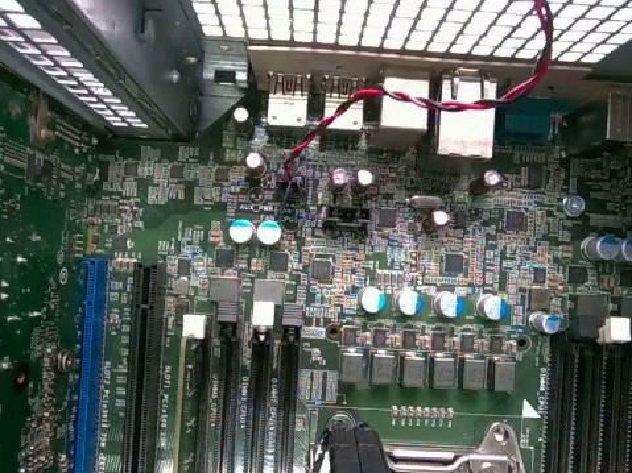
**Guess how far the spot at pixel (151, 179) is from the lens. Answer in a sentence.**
The camera sees the spot at pixel (151, 179) at a depth of 0.181 metres.

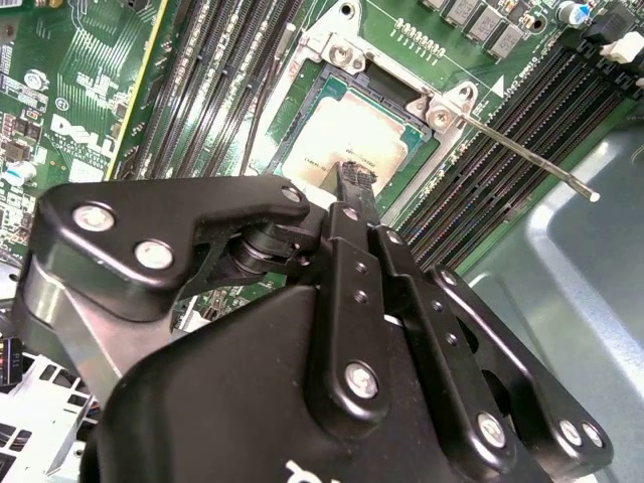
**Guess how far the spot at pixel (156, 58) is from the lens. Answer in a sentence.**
The camera sees the spot at pixel (156, 58) at a depth of 0.130 metres.

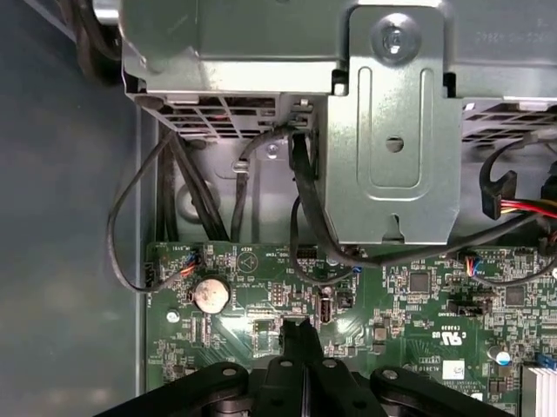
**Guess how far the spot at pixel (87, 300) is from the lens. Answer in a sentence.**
The camera sees the spot at pixel (87, 300) at a depth of 0.147 metres.

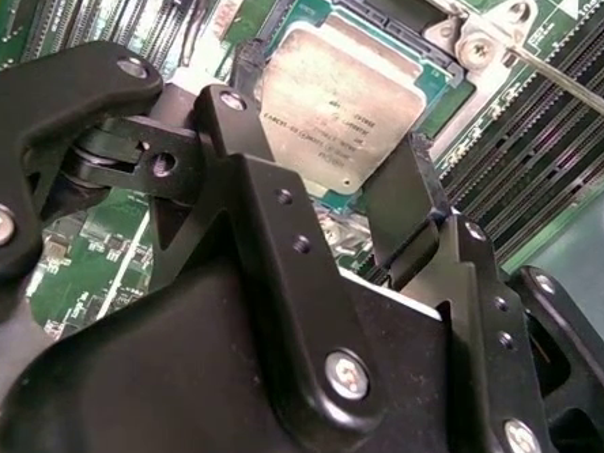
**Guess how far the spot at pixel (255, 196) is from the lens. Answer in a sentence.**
The camera sees the spot at pixel (255, 196) at a depth of 0.086 metres.

